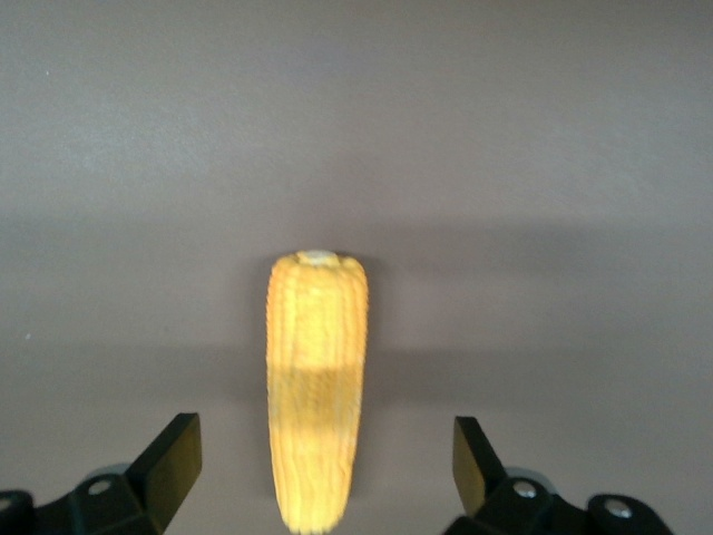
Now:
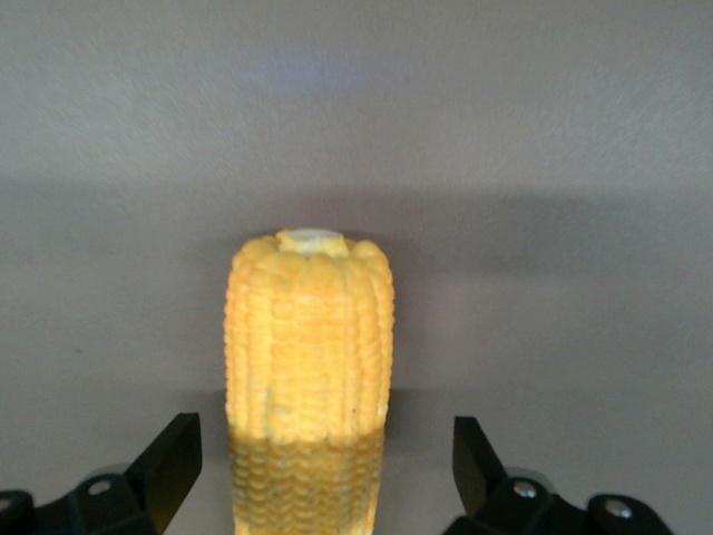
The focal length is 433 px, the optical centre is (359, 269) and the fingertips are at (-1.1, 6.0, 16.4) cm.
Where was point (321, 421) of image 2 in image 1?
[323, 361]
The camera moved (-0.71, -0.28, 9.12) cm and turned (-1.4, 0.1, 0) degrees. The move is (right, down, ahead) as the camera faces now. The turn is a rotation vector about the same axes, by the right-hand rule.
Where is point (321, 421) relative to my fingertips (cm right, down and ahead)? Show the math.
In image 1: (323, 361)
Lens distortion: small
With the camera's turn undone = (323, 361) rotated by (1.4, -0.1, 0) degrees = (322, 350)
Shift in y = 350 − 421 = -71 px
Pixels from centre = 350 − 269 = 81 px
Depth = (focal length × move down − pixels from centre × move ahead) / shift = (433 × (-0.28) − 81 × 9.12) / (-71) = (-121.24 − 738.72) / (-71) = -859.96 / (-71) = 12.1 cm
Right of the camera = (x − centre x) × depth / focal length = (321 − 359) × 12.1 / 433 = -1.1 cm
Down from the camera = (y − centre y) × depth / focal length = (421 − 269) × 12.1 / 433 = 4.2 cm
Offset = (right, down, depth) − fingertips = (-1.1, 4.2, 12.1) − (-1.1, 6.0, 16.4) = (0.0, -1.8, -4.3) cm
If I closed now, would that point be between the fingertips? no
